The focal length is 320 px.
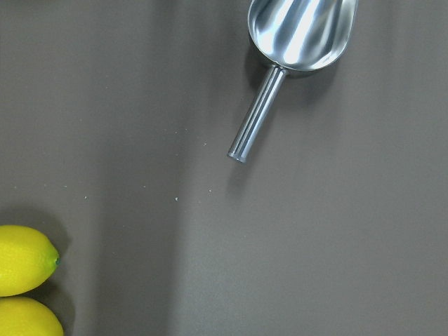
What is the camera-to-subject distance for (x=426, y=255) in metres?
0.343

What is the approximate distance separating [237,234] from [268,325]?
0.105 meters

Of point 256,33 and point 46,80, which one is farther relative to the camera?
point 46,80

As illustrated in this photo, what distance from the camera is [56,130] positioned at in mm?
347

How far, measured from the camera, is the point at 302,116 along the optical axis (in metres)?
0.341

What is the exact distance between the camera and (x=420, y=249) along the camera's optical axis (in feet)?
1.126

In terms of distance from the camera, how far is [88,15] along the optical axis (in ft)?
1.124

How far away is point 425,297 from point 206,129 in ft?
0.963

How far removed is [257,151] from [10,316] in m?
0.286

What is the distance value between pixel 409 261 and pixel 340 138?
0.492 ft

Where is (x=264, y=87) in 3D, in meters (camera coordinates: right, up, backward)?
(0.037, 0.073, -0.294)

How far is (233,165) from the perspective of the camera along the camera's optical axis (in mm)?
344

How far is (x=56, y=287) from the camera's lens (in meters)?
0.352

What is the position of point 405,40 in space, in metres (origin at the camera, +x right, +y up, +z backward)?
(0.189, 0.133, -0.337)

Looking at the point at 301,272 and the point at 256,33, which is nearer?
the point at 256,33

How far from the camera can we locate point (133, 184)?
1.139 feet

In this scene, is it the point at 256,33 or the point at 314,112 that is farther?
the point at 314,112
